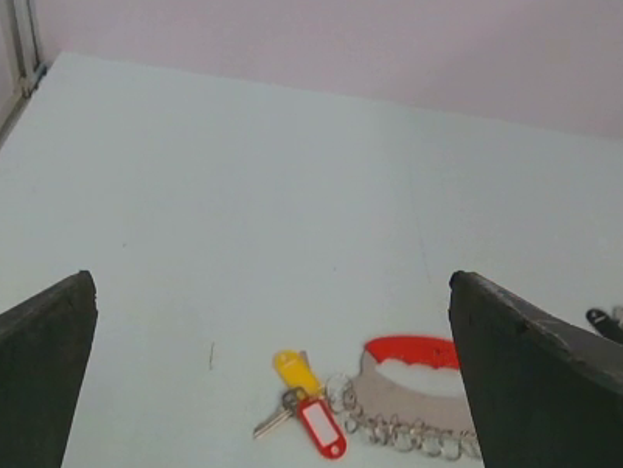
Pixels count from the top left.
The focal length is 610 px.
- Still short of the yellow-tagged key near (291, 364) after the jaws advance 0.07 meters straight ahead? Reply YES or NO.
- YES
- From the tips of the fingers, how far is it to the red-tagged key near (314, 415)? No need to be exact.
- 0.33 meters
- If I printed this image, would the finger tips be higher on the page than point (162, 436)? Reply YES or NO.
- YES
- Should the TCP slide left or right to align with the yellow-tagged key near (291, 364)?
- Right
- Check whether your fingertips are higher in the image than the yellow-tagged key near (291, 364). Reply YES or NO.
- YES
